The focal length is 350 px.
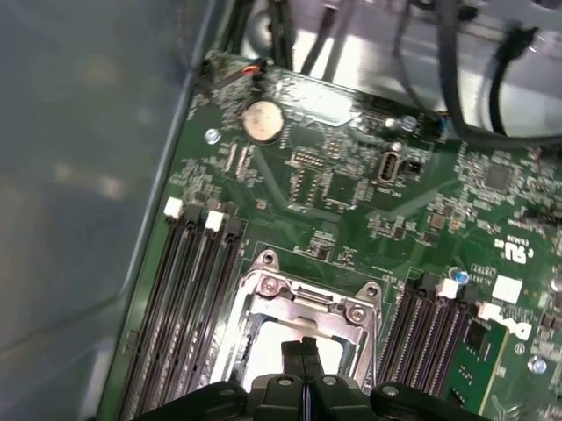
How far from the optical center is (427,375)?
0.176m

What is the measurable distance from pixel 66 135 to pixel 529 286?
214 millimetres

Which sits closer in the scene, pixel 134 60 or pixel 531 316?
pixel 134 60

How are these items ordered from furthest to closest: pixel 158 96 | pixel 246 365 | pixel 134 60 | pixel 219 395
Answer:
pixel 246 365 > pixel 158 96 > pixel 134 60 > pixel 219 395

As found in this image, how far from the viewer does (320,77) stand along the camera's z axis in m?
0.193

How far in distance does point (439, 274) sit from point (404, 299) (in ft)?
0.074

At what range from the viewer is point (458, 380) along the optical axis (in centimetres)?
16.5

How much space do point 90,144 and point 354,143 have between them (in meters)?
0.120

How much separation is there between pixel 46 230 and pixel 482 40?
223mm

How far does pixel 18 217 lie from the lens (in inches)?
3.65

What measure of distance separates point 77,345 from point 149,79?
115 millimetres

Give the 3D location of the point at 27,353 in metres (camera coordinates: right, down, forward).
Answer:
(-0.084, 0.046, 0.114)

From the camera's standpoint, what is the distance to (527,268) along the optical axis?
0.581ft

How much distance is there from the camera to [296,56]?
19.4 cm

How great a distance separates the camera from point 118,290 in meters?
0.170

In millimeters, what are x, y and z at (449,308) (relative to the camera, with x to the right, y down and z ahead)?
(85, 47, 173)

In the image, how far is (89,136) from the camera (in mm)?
113

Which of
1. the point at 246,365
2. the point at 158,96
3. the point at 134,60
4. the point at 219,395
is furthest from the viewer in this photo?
the point at 246,365

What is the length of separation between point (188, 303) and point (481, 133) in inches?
6.62

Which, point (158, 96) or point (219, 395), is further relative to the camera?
point (158, 96)

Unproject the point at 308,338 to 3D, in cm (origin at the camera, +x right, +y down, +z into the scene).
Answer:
(1.4, 6.0, 16.9)

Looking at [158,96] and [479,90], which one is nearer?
[158,96]

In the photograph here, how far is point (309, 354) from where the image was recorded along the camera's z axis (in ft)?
0.455
